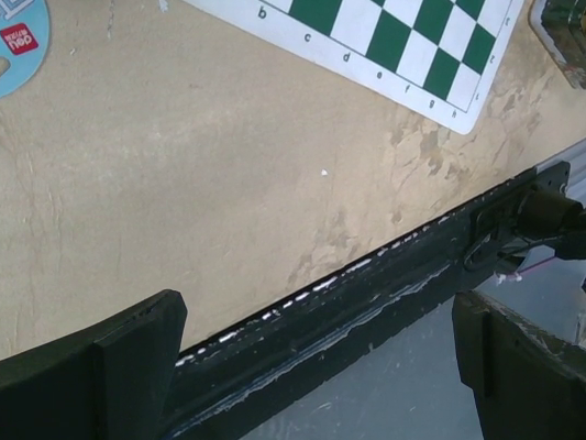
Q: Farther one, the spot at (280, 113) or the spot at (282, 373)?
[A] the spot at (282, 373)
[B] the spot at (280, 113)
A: [A]
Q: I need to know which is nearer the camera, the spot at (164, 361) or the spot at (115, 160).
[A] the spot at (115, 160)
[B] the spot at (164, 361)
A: [B]
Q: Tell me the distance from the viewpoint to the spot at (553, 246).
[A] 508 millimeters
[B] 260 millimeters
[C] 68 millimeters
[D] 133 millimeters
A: [A]
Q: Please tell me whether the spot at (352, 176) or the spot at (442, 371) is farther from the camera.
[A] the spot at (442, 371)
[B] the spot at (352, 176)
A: [A]
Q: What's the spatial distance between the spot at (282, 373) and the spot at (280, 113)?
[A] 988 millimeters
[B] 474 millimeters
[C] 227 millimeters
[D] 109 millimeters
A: [C]
